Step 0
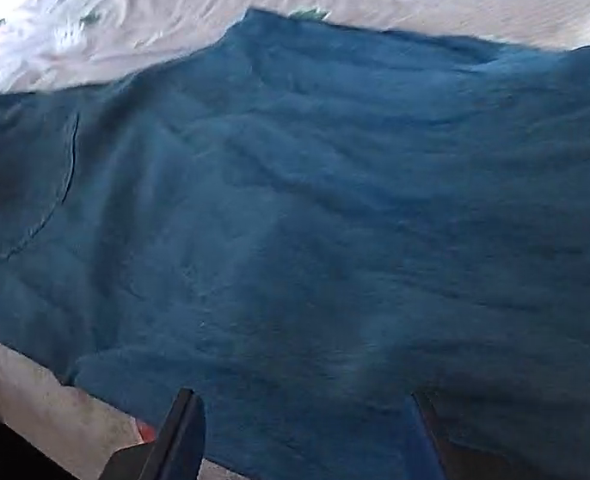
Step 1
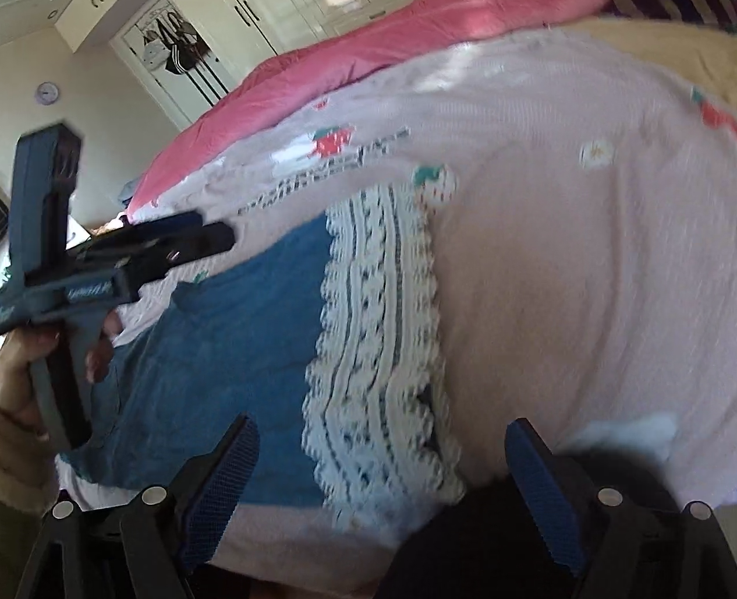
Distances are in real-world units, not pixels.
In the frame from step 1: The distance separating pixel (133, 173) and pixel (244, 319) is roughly 2.990 m.
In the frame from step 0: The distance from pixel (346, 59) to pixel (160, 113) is 0.111 m.
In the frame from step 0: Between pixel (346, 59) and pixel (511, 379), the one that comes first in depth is pixel (511, 379).
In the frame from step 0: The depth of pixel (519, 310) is 0.144 m.
